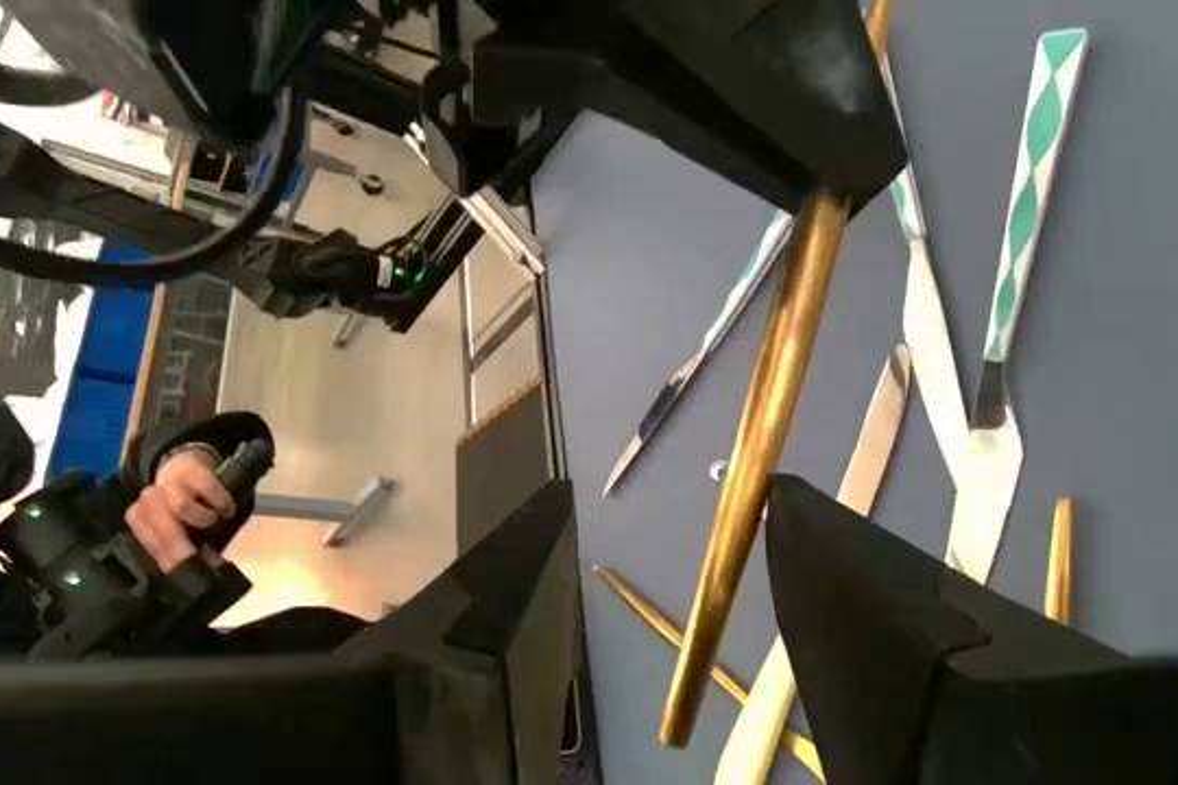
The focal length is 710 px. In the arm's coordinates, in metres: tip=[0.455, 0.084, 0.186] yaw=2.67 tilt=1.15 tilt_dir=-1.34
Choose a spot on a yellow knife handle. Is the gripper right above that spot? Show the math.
Yellow knife handle: at (771, 722)
Where the gripper would land: (1147, 600)
Offset right in the picture ≈ -0.144 m
Offset up in the picture ≈ -0.035 m
Picture right, in the arm's axes = (cos(yaw), sin(yaw)) = (cos(2.67), sin(2.67)) = (-0.891, 0.454)
Picture up, in the arm's axes = (-sin(yaw), cos(yaw)) = (-0.454, -0.891)
Move = offset right × picture right + offset up × picture up = -0.144 × (-0.891, 0.454) + (-0.035) × (-0.454, -0.891) = (0.144, -0.034) m
Goal = tip + move = (0.455, 0.084) + (0.144, -0.034) = (0.599, 0.050) m
Length of the move = √(0.144² + (-0.034)²) = 0.148 m
Lined up (within 0.02 m)? 0.148 ≥ 0.02, so no
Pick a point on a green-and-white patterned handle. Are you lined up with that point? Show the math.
Green-and-white patterned handle: at (1061, 46)
Where the gripper would land: (1147, 600)
Offset right in the picture ≈ 0.029 m (measured in the arm's xy plane; from this camera angle, the point appears left of the landing spot)
Offset up in the picture ≈ 0.185 m
Picture right, in the arm's axes = (cos(yaw), sin(yaw)) = (cos(2.67), sin(2.67)) = (-0.891, 0.454)
Picture up, in the arm's axes = (-sin(yaw), cos(yaw)) = (-0.454, -0.891)
Move = offset right × picture right + offset up × picture up = 0.029 × (-0.891, 0.454) + 0.185 × (-0.454, -0.891) = (-0.110, -0.152) m
Goal = tip + move = (0.455, 0.084) + (-0.110, -0.152) = (0.345, -0.068) m
Length of the move = √((-0.110)² + (-0.152)²) = 0.188 m
Lined up (within 0.02 m)? 0.188 ≥ 0.02, so no
